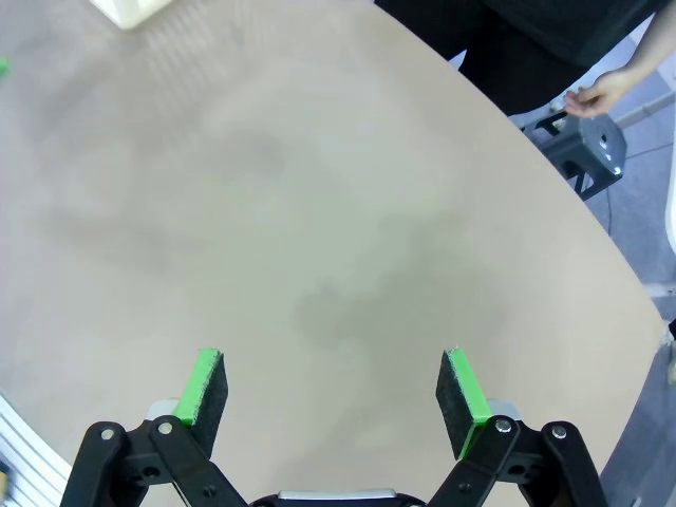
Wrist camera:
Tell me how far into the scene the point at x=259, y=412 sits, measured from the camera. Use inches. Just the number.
12.2

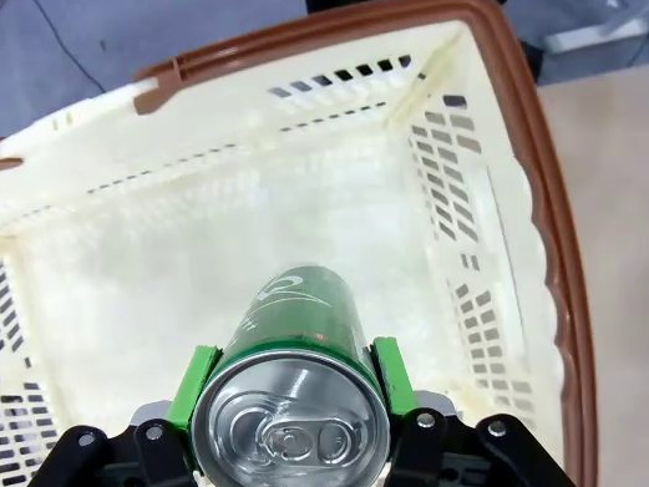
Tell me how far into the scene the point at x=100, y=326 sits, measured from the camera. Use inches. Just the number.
14.1

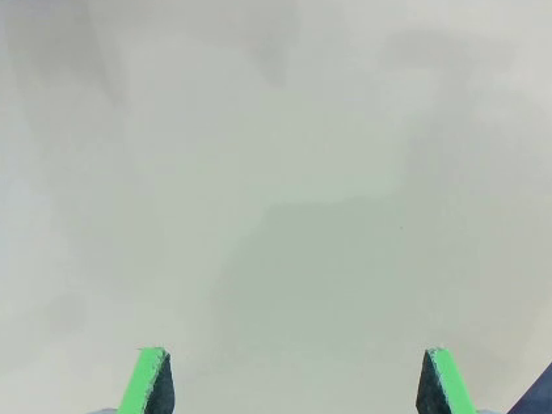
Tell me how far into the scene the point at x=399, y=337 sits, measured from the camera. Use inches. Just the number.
11.9

